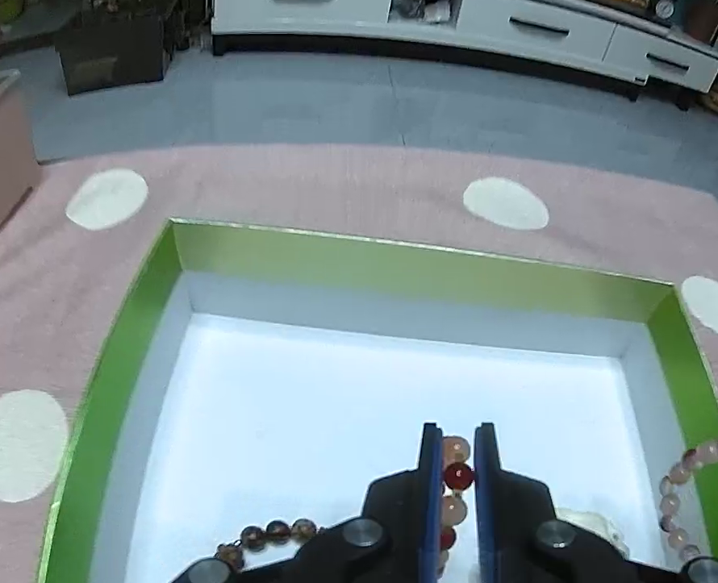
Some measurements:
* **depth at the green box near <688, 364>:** 21.3 cm
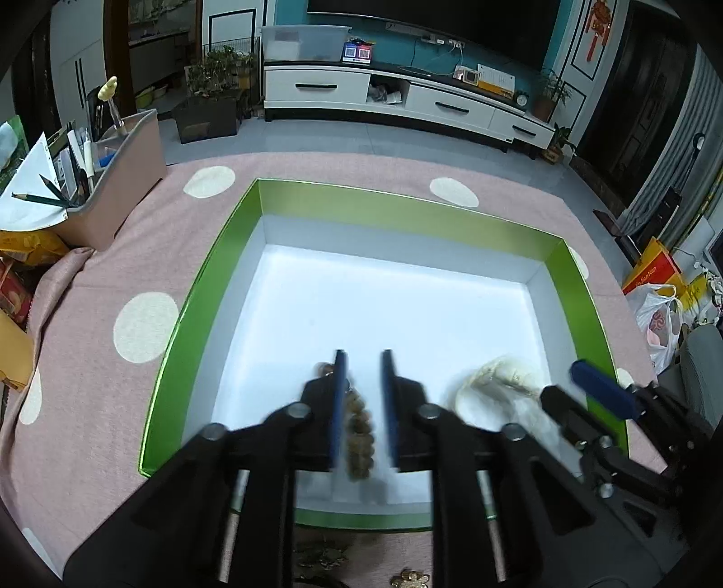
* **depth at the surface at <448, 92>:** 133.3 cm
